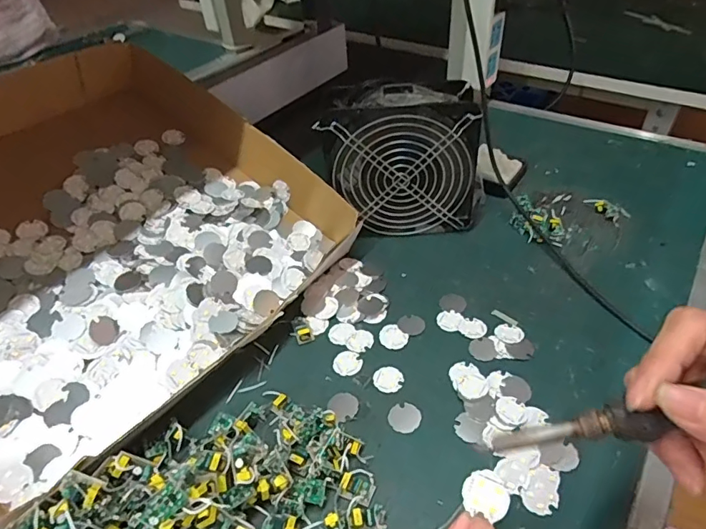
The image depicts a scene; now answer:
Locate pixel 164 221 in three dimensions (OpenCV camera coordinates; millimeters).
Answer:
(-187, -42, 494)

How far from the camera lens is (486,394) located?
1.261ft

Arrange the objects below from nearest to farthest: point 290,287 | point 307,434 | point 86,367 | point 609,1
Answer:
1. point 307,434
2. point 86,367
3. point 290,287
4. point 609,1

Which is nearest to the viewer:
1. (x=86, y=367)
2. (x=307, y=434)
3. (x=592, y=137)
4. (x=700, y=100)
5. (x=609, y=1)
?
(x=307, y=434)

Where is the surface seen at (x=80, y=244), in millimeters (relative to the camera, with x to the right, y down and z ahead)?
(-253, -18, 468)

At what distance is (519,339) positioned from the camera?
42.1cm

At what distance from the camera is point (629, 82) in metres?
0.77

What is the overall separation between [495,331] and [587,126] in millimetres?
423

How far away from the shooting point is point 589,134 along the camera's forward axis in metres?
0.68

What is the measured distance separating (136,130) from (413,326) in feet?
1.26

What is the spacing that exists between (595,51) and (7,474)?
1123 millimetres

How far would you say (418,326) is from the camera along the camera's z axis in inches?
17.47

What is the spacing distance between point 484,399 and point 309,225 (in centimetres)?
26.2

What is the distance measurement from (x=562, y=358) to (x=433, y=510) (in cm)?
17.0

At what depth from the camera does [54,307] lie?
0.43 meters

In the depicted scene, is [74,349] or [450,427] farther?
[74,349]

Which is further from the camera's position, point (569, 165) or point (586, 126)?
point (586, 126)

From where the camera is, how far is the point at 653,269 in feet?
1.55

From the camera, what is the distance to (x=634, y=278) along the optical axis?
1.541 ft

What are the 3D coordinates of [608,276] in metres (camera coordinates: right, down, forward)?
(0.253, 0.012, 0.473)

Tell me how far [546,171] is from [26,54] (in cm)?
100.9

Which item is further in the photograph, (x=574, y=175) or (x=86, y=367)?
(x=574, y=175)

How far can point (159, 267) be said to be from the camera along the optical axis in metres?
0.46
